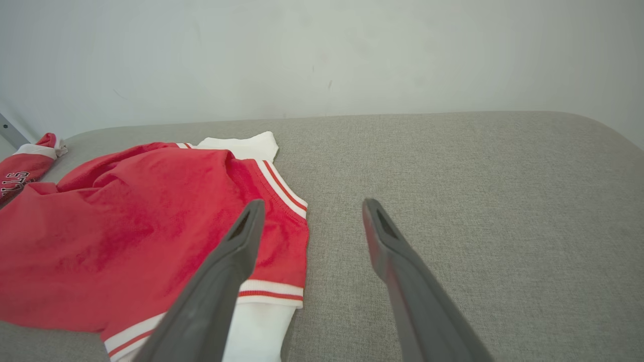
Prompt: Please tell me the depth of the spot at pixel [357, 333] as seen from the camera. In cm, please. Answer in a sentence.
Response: Along the camera's viewing axis, the spot at pixel [357, 333] is 16.2 centimetres out.

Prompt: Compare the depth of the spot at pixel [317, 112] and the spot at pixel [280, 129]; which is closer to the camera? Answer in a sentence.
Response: Weighing the spot at pixel [317, 112] against the spot at pixel [280, 129] for camera distance, the nearer is the spot at pixel [280, 129].

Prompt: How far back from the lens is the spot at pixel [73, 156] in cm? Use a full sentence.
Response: The distance between the camera and the spot at pixel [73, 156] comes out to 41.1 centimetres.

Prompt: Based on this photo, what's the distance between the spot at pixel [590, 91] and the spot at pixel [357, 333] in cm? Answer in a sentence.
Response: Measured point to point, the spot at pixel [590, 91] and the spot at pixel [357, 333] are 60.9 centimetres apart.

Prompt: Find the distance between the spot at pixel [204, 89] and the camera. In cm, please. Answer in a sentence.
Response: The photo places the spot at pixel [204, 89] at a depth of 56.7 centimetres.

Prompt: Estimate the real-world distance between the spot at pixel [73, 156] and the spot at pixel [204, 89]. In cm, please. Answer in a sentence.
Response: In the real scene, the spot at pixel [73, 156] and the spot at pixel [204, 89] are separated by 28.0 centimetres, point to point.

